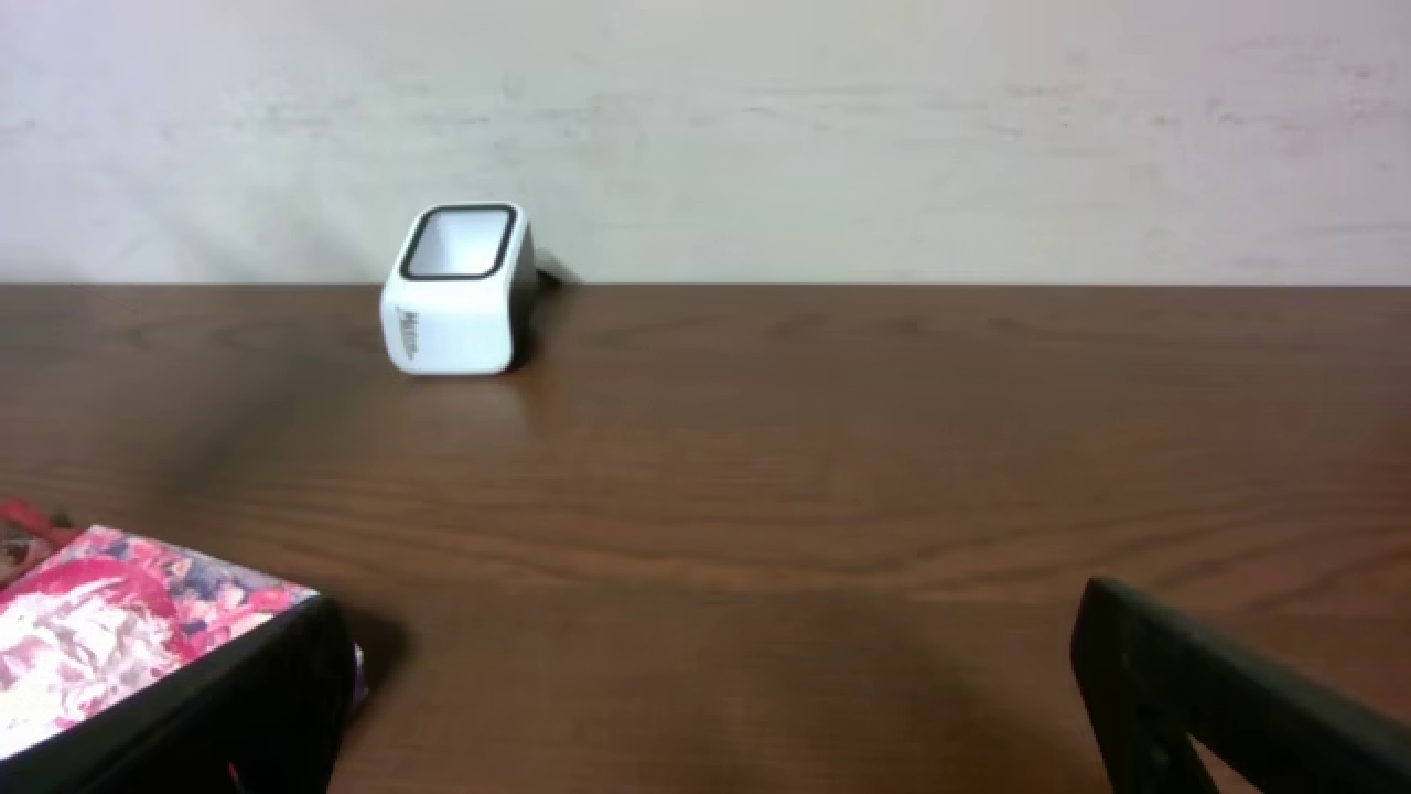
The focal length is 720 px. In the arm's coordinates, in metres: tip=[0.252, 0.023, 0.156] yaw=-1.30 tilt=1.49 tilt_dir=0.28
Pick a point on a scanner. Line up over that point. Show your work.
Scanner: at (459, 292)
Spot straight below the gripper: below the image
Offset right in the image ≈ -0.161 m
Offset up in the image ≈ 0.366 m
Image right, in the arm's axes = (cos(yaw), sin(yaw)) = (cos(-1.30), sin(-1.30)) = (0.267, -0.964)
Image up, in the arm's axes = (-sin(yaw), cos(yaw)) = (0.964, 0.267)
Move = offset right · image right + offset up · image up = -0.161 · (0.267, -0.964) + 0.366 · (0.964, 0.267) = (0.310, 0.253) m
Goal = tip + move = (0.252, 0.023) + (0.310, 0.253) = (0.562, 0.276) m
Distance to move = √(0.310² + 0.253²) = 0.400 m
Already lined up (within 0.02 m)? 0.400 ≥ 0.02, so no
